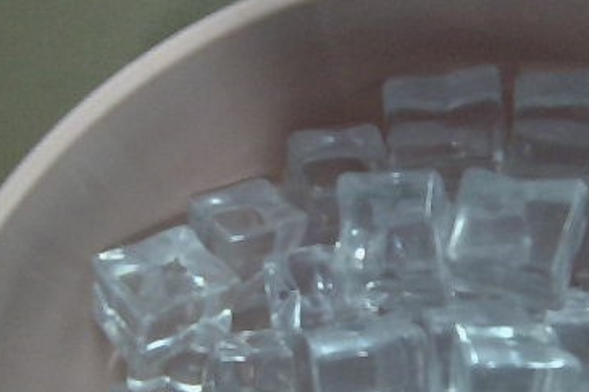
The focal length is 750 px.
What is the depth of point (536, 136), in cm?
15.2
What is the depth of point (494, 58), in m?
0.15
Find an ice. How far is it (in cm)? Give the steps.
Location: (518, 229)
Edges: (454, 225), (580, 245)
Span in the image = √((580 − 454)² + (245 − 225)²) = 128 px
Real span ≈ 2.6 cm
Depth = focal length × real span / span in the image = 750 × 2.6 / 128 = 15.2 cm
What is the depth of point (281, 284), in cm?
16.5
